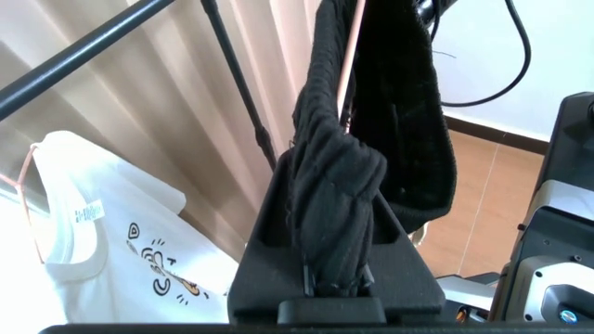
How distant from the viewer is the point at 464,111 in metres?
1.50

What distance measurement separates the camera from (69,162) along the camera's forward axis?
465 millimetres

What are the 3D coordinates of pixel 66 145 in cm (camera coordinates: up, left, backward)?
(3.5, 36.5, -48.4)

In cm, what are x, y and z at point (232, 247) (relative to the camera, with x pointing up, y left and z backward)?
(-32.0, 24.1, -120.8)

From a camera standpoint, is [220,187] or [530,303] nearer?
[530,303]

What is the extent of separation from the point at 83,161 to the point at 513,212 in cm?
158.1

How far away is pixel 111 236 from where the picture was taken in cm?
47.5

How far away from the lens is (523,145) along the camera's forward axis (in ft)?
4.75

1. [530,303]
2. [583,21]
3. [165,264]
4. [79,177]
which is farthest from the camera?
[583,21]

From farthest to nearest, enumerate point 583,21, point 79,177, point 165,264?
point 583,21 > point 165,264 > point 79,177

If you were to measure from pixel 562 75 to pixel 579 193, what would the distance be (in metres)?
1.00

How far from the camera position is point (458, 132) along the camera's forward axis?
162.1 centimetres

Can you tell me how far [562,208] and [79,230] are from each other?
679 mm

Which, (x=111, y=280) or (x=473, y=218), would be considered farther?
(x=473, y=218)

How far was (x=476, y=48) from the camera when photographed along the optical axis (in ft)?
4.05

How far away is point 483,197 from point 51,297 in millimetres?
1576

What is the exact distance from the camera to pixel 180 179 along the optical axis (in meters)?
0.86

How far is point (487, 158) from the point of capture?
4.954 feet

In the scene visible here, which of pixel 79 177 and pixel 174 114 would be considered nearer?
pixel 79 177

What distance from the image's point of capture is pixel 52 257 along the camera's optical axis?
0.33 meters

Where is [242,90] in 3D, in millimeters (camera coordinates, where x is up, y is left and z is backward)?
(152, 100, -600)

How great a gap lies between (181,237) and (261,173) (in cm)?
47.9

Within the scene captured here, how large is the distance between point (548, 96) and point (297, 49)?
1.05 m
